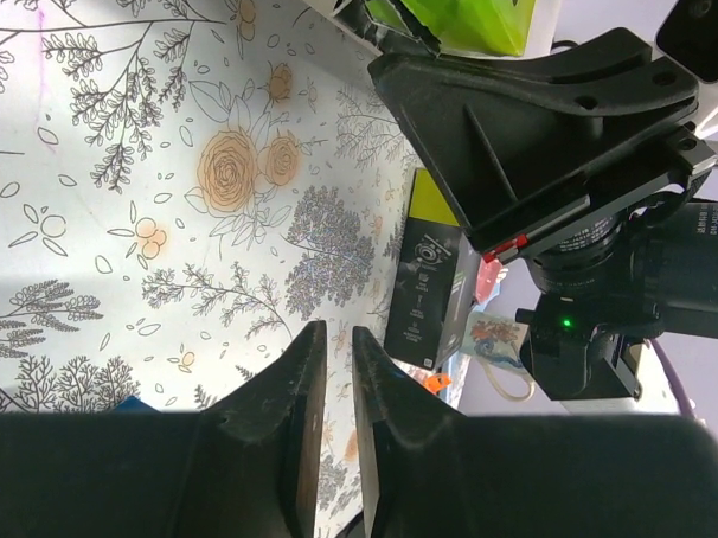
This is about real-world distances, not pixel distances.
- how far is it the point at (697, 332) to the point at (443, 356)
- 23.1 cm
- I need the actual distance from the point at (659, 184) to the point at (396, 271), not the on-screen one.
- 26.6 cm
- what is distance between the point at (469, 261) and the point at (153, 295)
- 32.9 cm
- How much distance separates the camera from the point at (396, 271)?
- 44.1 cm
